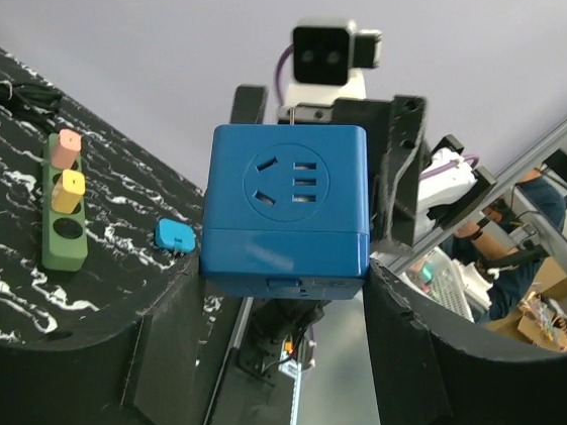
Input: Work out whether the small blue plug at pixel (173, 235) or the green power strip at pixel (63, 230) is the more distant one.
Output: The small blue plug sits farther back.
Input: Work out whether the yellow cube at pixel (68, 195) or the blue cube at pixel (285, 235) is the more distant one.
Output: The yellow cube sits farther back.
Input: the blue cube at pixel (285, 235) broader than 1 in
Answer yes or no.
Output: Yes.
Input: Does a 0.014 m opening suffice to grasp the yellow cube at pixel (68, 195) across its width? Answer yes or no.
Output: No.
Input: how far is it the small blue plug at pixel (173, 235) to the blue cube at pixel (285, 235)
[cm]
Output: Around 56.4 cm.
